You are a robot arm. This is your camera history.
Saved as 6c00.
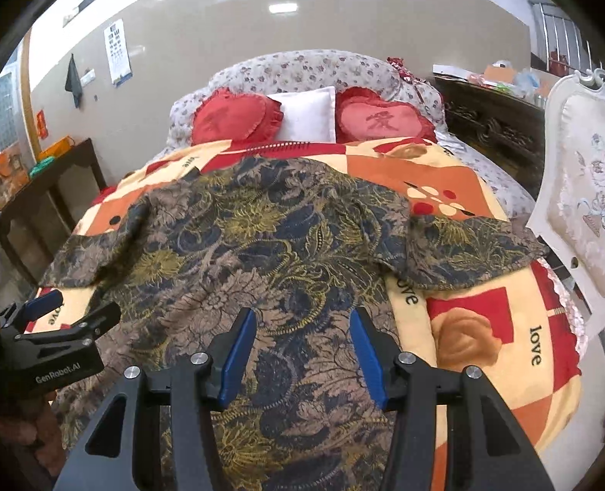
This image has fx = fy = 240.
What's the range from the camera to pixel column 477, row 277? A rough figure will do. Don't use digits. Two hundred seventy-one millimetres
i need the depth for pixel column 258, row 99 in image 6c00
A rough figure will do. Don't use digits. Seven hundred thirty millimetres
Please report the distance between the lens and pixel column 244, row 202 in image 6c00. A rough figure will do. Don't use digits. Three hundred seventy-two millimetres
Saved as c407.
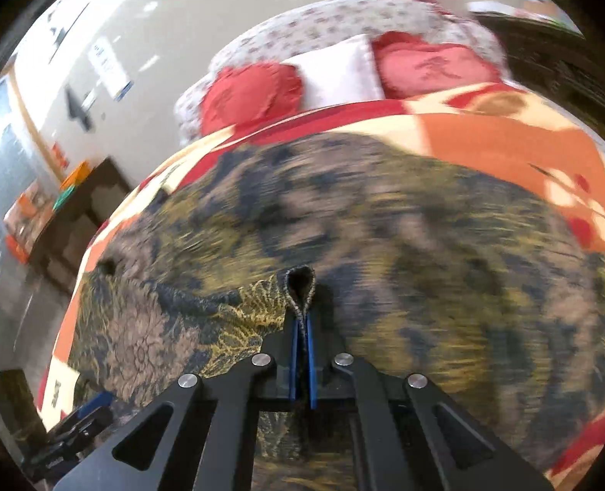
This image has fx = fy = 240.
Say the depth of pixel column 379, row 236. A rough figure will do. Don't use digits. One hundred nineteen millimetres
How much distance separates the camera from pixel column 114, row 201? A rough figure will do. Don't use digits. One thousand four hundred ninety-six millimetres
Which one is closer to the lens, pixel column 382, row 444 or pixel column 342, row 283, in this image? Pixel column 382, row 444
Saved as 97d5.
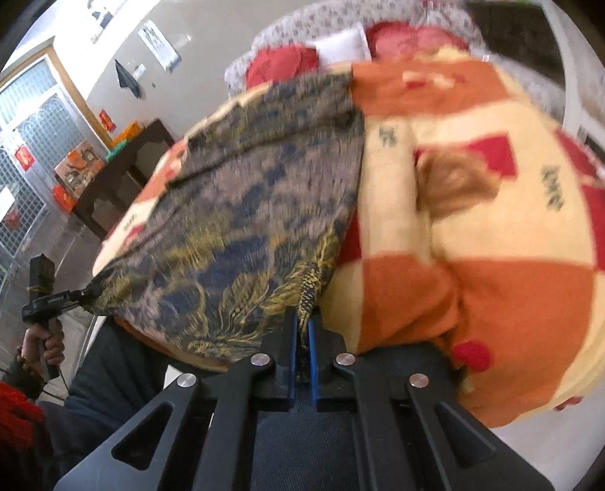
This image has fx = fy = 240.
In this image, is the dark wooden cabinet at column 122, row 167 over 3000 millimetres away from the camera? No
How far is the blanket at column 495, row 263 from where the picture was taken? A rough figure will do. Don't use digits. One hundred thirty-seven millimetres
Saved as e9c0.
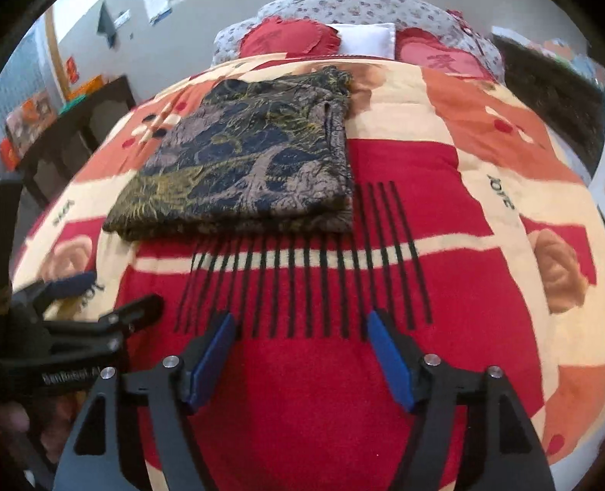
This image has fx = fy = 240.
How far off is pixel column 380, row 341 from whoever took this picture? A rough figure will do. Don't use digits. Ninety-one millimetres
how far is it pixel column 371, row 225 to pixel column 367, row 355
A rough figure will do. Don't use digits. Seventy-seven millimetres
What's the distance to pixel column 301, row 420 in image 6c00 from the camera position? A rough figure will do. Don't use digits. One hundred fifty-seven millimetres
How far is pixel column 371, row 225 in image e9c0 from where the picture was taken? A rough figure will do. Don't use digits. One hundred forty-one millimetres
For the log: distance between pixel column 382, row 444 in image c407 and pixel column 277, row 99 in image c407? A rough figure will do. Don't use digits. Six hundred thirty-two millimetres
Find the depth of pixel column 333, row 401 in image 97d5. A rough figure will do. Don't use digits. Sixty-three millimetres
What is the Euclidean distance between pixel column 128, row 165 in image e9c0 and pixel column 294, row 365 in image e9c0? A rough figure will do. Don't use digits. Three hundred forty-six millimetres
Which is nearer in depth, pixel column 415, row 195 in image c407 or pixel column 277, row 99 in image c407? Pixel column 415, row 195 in image c407
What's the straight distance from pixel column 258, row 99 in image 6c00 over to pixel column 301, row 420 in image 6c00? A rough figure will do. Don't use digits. Eight hundred ninety-nine millimetres
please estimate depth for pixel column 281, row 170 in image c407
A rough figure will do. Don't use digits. One hundred fifty-four millimetres
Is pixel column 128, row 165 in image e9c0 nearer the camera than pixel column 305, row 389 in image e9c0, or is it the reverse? Pixel column 305, row 389 in image e9c0
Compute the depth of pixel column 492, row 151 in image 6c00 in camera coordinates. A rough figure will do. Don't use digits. Seven hundred fifty-one millimetres
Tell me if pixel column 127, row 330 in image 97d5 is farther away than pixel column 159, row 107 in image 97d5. No
